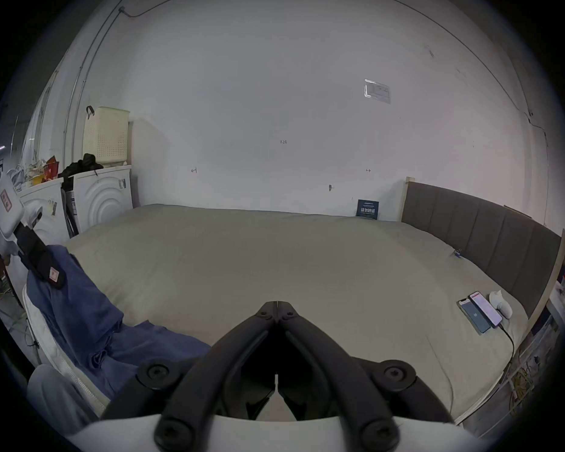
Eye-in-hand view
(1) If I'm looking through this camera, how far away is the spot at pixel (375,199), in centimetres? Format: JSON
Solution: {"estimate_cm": 116.0}
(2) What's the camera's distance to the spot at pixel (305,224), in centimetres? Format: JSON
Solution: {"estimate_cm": 91.1}
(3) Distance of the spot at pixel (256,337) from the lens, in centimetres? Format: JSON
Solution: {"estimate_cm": 6.9}
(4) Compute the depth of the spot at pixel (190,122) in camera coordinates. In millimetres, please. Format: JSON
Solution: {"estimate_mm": 1007}
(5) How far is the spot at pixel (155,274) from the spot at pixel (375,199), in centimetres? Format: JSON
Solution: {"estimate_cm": 134.4}
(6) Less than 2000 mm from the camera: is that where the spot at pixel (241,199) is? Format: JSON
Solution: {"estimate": true}
